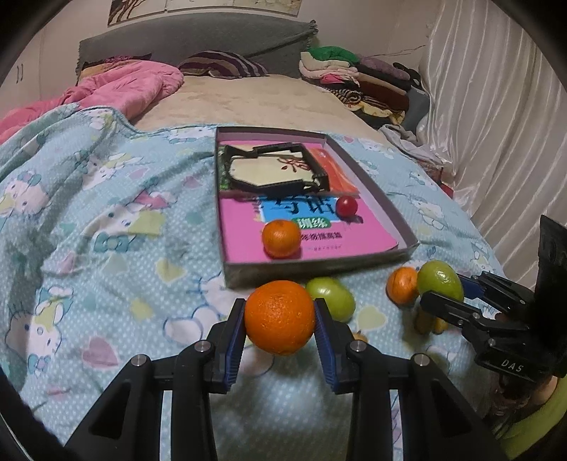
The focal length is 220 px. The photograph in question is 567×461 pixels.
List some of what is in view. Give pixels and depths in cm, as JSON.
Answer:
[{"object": "shallow grey cardboard box", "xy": [319, 261], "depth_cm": 18.5}]

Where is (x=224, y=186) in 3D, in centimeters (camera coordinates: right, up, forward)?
(-7.1, 7.6, 25.5)

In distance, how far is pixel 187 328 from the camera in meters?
0.146

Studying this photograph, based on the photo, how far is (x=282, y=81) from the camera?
1.093 m

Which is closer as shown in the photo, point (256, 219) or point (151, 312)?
point (151, 312)

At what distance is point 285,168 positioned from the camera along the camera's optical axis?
1.016 feet

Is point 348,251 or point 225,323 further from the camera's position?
point 348,251

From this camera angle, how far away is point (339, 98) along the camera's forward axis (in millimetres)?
1246

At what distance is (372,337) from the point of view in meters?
0.177

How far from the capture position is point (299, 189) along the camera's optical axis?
266 millimetres

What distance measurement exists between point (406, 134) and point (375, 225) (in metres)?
1.581

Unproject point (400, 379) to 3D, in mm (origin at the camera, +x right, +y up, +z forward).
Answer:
(45, -49, 62)

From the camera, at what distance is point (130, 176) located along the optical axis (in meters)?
0.249

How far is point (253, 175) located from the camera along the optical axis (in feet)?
0.934

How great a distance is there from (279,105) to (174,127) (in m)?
0.400

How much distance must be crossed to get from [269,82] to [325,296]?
4.321 ft

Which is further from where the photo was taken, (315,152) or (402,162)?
(402,162)

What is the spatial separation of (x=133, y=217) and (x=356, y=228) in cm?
26.4
